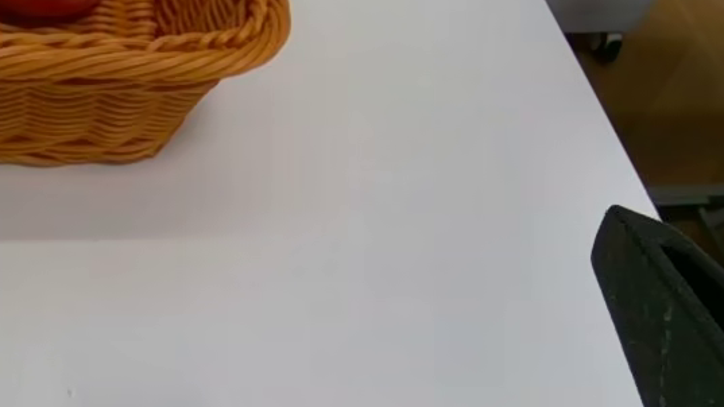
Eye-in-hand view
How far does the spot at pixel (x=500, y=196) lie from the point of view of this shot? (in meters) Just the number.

0.429

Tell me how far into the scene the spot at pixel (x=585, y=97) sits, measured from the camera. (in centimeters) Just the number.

49.6

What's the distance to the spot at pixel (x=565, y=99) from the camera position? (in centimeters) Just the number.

49.0

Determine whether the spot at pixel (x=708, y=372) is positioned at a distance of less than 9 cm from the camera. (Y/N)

N

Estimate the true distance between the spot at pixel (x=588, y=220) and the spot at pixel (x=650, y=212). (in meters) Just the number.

0.034

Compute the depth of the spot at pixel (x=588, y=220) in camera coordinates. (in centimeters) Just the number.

43.4

